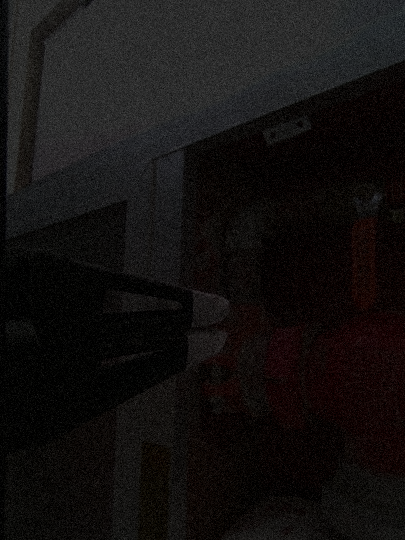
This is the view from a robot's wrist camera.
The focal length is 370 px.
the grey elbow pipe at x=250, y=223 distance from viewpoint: 0.374 meters.
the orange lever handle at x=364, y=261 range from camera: 0.275 meters.
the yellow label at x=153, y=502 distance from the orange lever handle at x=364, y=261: 0.261 meters.
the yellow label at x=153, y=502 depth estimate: 0.301 meters.
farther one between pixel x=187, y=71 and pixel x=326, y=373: Pixel x=187, y=71.
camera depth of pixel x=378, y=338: 0.258 meters.
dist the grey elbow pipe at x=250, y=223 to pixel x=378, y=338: 0.167 meters.
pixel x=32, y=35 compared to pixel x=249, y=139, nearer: Pixel x=249, y=139.
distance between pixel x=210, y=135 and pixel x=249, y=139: 0.068 meters.
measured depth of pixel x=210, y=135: 0.330 meters.
